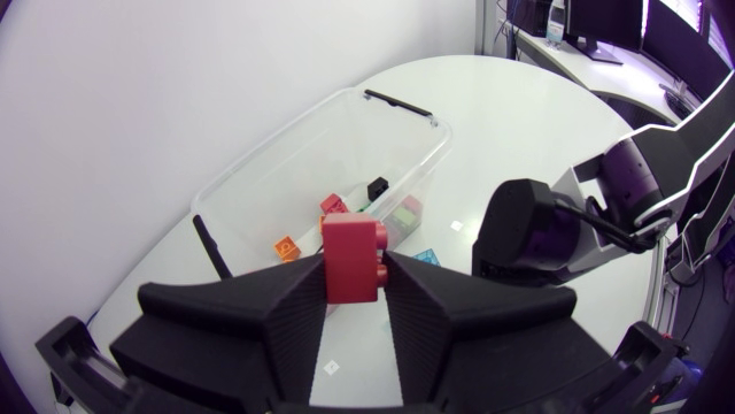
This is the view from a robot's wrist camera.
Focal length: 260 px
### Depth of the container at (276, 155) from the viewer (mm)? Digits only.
334

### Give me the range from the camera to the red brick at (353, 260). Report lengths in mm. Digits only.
94

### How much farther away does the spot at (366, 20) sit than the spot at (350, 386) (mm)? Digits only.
378

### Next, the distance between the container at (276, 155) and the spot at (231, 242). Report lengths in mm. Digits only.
127

